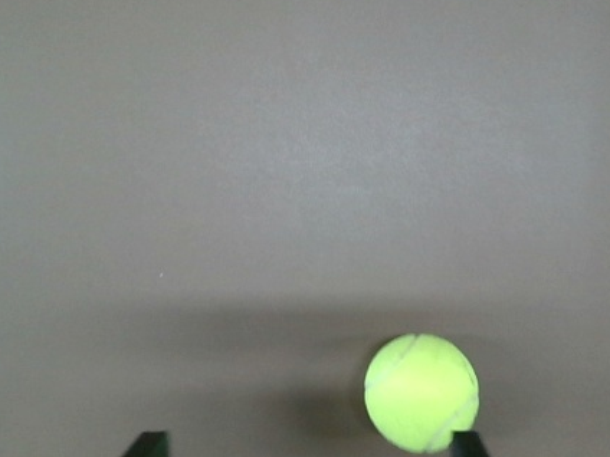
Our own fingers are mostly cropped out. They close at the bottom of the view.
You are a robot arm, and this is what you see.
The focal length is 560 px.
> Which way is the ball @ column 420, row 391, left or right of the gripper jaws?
right
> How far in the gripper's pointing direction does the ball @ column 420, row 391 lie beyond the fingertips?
approx. 0.127 m
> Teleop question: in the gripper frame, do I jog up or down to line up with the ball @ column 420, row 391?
down
